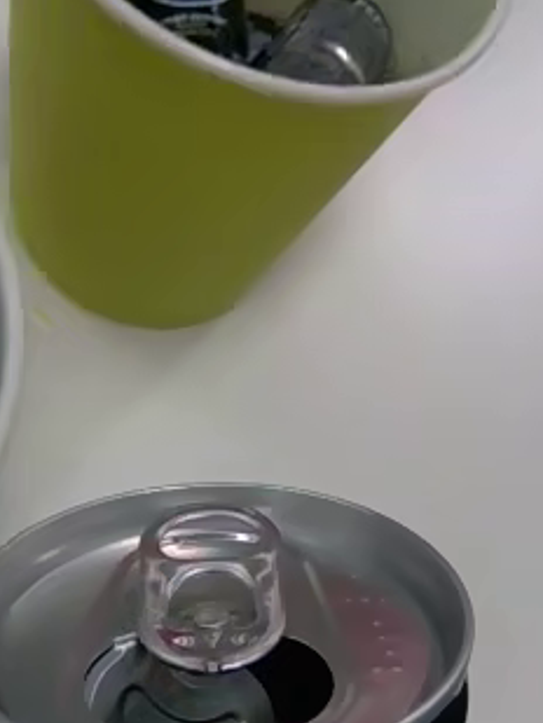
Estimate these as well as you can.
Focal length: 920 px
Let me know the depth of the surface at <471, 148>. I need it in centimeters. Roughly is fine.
about 67cm
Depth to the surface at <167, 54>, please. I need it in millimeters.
about 316mm
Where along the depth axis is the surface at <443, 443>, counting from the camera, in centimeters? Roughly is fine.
about 56cm
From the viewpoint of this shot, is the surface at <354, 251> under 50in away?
yes
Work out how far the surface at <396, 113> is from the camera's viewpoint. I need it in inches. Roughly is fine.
about 14in
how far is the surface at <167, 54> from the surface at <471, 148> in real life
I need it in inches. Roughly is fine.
about 16in
